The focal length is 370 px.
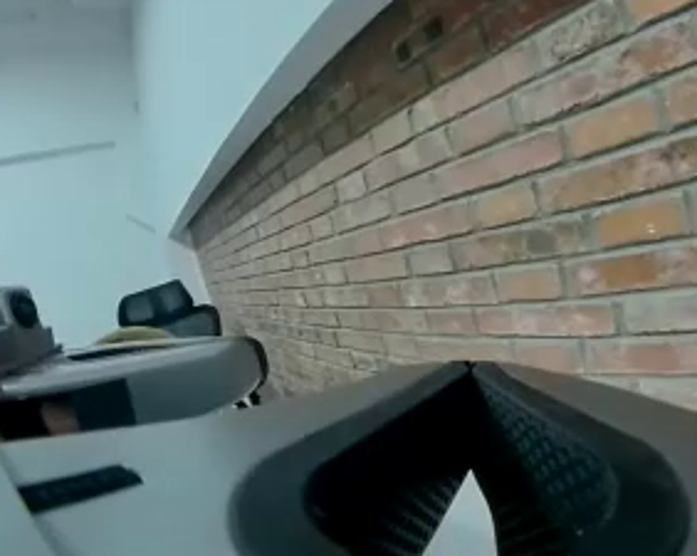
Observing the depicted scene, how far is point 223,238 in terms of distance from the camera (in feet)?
5.925

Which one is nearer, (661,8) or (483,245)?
(661,8)

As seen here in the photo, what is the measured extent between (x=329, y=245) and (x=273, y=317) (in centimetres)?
66.0

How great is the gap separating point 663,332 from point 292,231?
0.940 m

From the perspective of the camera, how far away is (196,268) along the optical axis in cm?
259.0

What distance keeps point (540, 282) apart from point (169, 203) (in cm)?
200.8

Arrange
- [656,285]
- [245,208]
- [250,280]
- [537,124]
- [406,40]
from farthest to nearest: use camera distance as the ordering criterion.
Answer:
[250,280] → [245,208] → [406,40] → [537,124] → [656,285]

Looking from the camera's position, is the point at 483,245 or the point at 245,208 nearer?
the point at 483,245

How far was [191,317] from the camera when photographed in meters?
1.824

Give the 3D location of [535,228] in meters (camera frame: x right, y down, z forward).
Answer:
(0.244, -0.059, 0.450)

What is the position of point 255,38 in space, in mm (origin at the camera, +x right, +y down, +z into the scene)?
(-209, -450, 660)

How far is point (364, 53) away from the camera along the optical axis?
2.024ft

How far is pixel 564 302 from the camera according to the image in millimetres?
453

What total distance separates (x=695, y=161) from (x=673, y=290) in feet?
0.502

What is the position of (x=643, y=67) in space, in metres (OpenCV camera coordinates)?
(0.295, -0.210, 0.259)

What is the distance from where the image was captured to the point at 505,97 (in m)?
0.415

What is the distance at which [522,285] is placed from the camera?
502 mm

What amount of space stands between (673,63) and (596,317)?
32.9 cm

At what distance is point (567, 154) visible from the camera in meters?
0.373

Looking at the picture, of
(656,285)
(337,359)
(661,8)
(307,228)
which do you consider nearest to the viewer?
(661,8)

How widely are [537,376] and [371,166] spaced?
65.2 centimetres

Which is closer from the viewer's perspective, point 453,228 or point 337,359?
point 453,228

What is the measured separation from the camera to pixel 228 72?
2.708 ft
